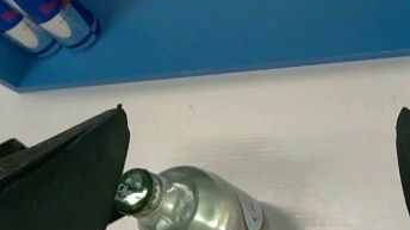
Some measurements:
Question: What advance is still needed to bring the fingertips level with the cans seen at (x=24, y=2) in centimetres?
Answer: 27.9

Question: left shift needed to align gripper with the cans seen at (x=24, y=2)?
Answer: Yes.

